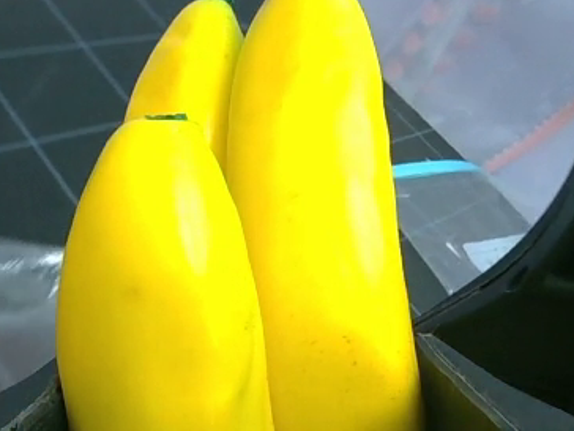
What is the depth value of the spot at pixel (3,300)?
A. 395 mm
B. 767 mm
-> A.
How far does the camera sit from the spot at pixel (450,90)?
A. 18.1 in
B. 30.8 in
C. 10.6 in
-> B.
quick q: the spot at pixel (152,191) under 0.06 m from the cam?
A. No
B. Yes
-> A.
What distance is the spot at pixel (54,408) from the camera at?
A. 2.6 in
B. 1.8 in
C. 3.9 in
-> C.
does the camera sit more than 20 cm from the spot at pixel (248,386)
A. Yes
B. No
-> B.
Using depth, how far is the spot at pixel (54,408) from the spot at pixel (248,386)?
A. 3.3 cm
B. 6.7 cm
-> A.
